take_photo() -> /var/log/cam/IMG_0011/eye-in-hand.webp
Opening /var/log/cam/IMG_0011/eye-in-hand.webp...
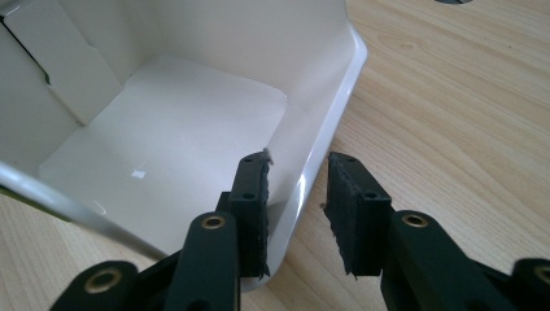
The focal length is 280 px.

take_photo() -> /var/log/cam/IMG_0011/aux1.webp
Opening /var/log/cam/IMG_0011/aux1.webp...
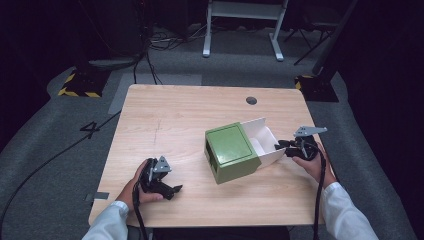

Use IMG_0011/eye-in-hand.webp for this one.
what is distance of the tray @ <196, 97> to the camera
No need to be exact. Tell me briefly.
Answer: The depth is 20cm.
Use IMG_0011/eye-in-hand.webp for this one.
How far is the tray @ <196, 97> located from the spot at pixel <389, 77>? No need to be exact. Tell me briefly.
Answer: Straight line: 14cm.
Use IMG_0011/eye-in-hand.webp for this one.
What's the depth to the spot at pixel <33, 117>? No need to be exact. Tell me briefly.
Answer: I'd estimate 16cm.
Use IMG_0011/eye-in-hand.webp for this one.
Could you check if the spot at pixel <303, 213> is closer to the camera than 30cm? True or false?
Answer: true
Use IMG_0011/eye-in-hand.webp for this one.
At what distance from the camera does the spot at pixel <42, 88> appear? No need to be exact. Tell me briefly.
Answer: Roughly 16cm from the viewpoint.
